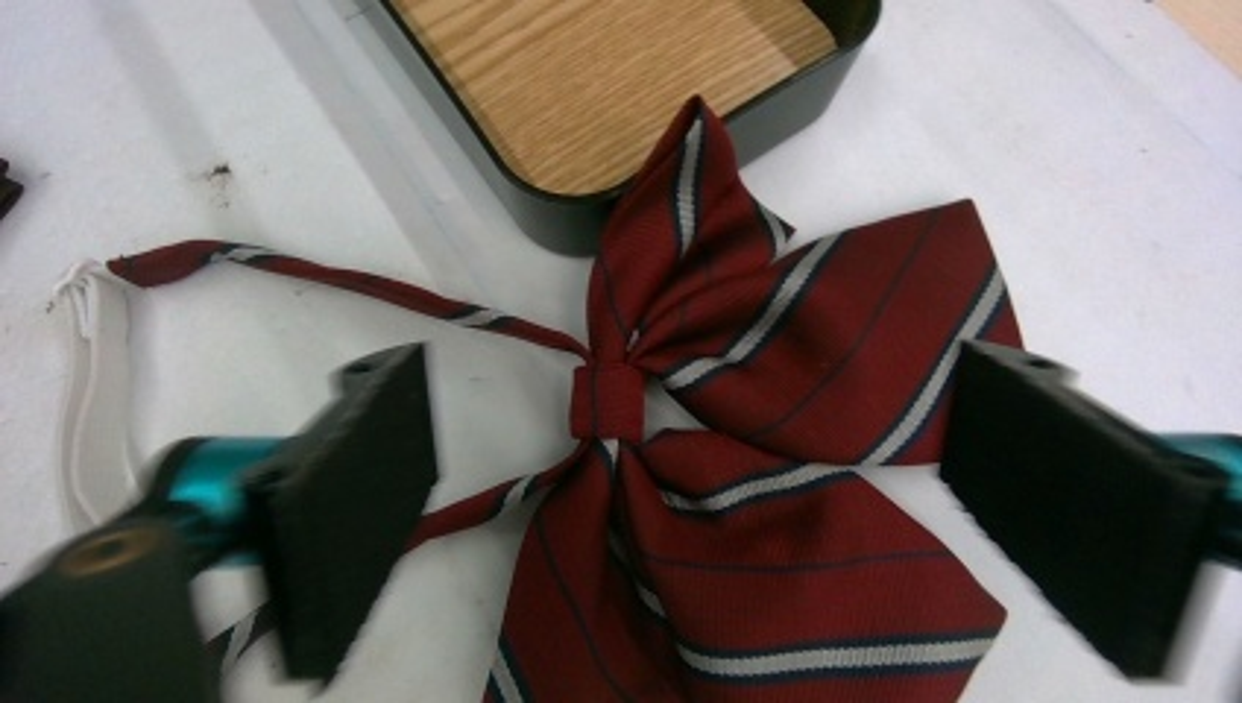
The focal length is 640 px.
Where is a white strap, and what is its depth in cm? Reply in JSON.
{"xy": [98, 458], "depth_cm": 14.1}
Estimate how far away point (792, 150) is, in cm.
16.7
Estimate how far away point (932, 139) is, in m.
0.169
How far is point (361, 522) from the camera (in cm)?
7.4
